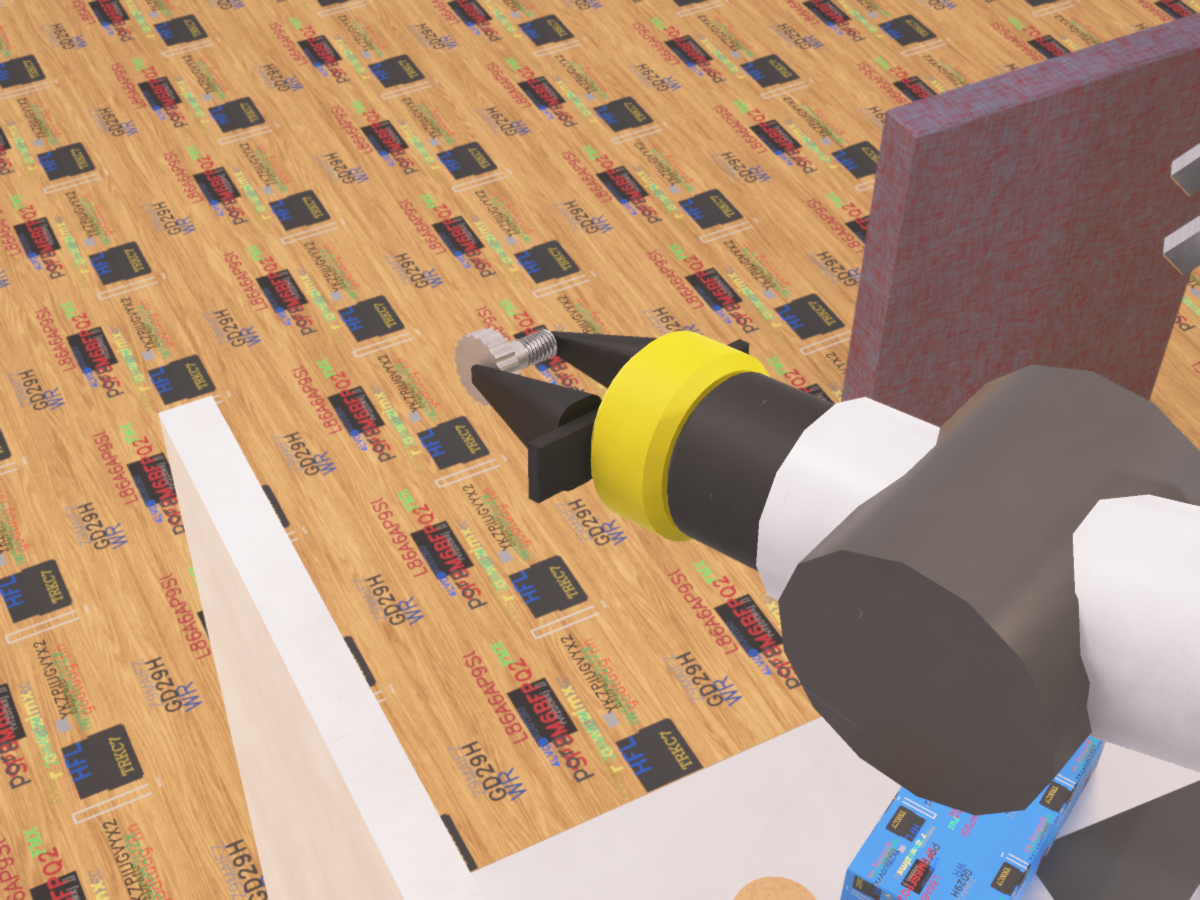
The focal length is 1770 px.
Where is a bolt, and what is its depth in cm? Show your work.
Location: (500, 354)
Opposite edges: (483, 329), (518, 374)
Apparent size = √((518 − 483)² + (374 − 329)²) = 57 px
True size ≈ 2.2 cm
Distance = focal length × true size ÷ apparent size = 1770 × 2.2 ÷ 57 = 68.3 cm
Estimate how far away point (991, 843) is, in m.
0.892
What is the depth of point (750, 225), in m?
2.777
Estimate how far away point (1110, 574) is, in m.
0.503
